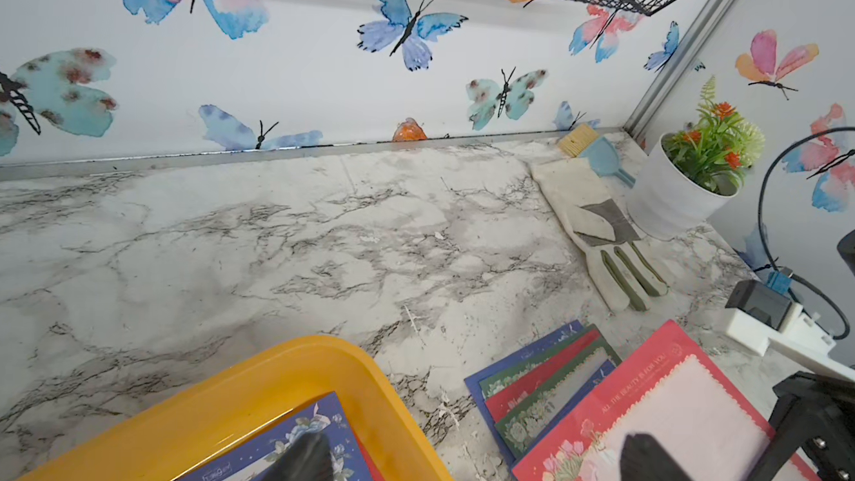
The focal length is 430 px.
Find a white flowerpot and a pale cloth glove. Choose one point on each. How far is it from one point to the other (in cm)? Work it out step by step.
White flowerpot: pixel (670, 203), depth ≈ 62.5 cm
Pale cloth glove: pixel (631, 275), depth ≈ 58.9 cm
Difference in the image plane ≈ 11.5 cm
Depth difference = 62.5 − 58.9 = 3.6 cm
Distance = √(difference in the image plane² + depth difference²) = √(11.5² + 3.6²) = 12.1 cm
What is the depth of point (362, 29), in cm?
48.6
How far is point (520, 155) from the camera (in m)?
0.70
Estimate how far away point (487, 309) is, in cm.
48.2
